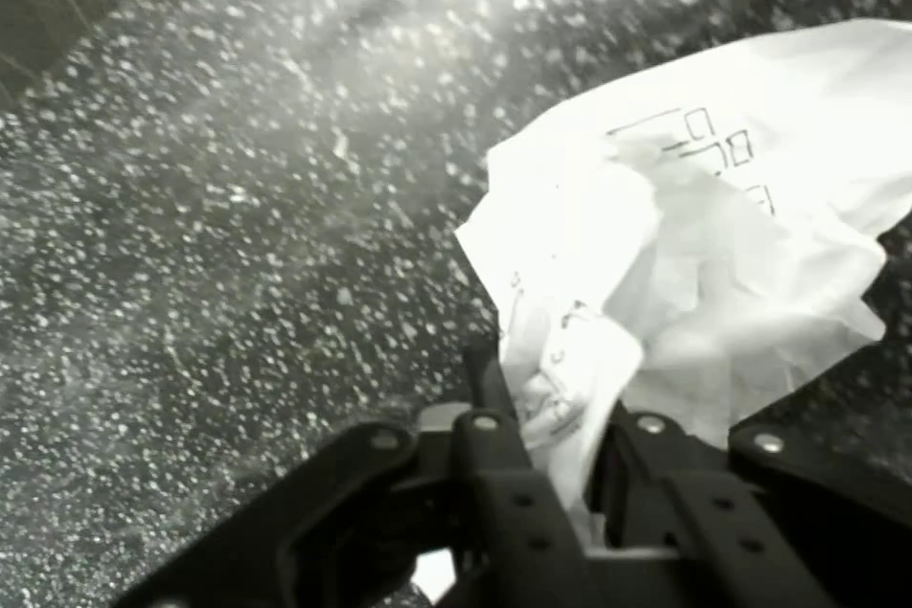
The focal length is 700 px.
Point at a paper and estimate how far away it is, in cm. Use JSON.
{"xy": [697, 192], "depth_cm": 14.5}
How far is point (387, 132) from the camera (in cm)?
16.8
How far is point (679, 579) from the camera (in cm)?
9.2
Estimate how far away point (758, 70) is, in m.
0.136
